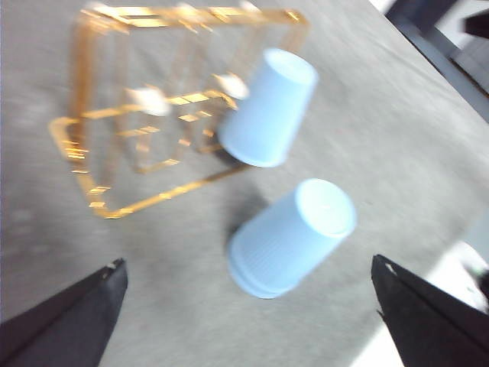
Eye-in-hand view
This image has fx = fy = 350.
1. How much left-right adjustment before the fingers are lined up with the cup located at column 276, row 248? Round it. Reply in plain English.
Should be 2 cm right.
2. Work out how far the cup located at column 276, row 248 is from the camera's viewpoint. Round it. Reply in plain English.
Estimated at 31 cm.
